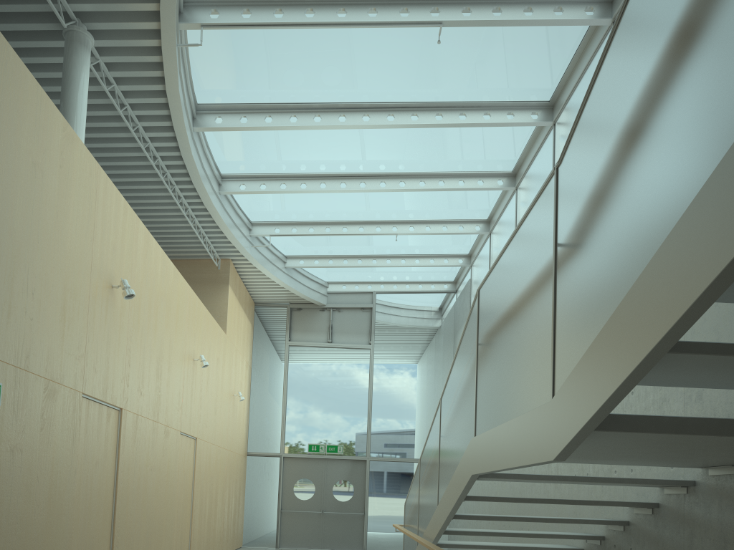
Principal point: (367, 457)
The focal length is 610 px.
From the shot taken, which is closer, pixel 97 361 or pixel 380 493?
pixel 97 361

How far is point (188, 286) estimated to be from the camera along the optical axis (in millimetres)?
8484

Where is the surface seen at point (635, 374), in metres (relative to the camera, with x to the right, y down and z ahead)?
(0.78, -0.24, 1.78)

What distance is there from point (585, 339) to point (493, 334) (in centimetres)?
146

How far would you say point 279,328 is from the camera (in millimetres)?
14229

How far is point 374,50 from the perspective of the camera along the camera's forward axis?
651 centimetres

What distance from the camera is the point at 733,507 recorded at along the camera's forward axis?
374 centimetres

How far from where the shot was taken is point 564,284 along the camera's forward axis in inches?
95.0

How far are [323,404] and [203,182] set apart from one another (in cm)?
650

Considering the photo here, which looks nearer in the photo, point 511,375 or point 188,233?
point 511,375

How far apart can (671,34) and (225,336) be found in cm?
1010

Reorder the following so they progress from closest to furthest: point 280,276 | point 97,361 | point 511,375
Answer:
point 511,375
point 97,361
point 280,276

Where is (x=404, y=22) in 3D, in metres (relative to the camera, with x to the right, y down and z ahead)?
(0.36, -4.16, 5.83)

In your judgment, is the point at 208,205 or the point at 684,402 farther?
the point at 208,205

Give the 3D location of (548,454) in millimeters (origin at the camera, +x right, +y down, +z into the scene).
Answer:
(735, -11, 2465)

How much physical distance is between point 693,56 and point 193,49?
21.1ft

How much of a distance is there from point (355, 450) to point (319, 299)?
356cm

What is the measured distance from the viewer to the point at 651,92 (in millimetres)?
1746

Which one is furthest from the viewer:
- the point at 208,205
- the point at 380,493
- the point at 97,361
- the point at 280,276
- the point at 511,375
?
the point at 380,493

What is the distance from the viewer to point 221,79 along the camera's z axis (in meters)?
6.90

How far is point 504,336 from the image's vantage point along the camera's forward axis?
3.34 m

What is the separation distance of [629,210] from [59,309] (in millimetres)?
4391

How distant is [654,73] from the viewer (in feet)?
5.70
